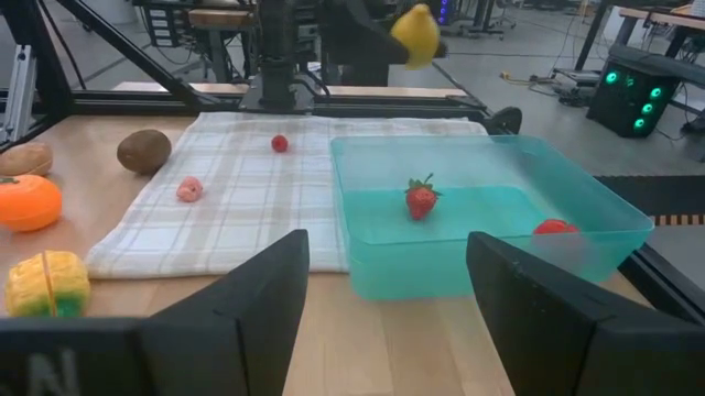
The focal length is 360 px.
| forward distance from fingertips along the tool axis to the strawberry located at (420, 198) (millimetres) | 261 |
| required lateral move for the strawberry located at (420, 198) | right |
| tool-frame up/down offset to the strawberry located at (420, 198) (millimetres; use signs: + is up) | -81 |
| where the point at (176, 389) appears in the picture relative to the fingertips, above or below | below |
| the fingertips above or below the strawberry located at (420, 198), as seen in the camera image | below |
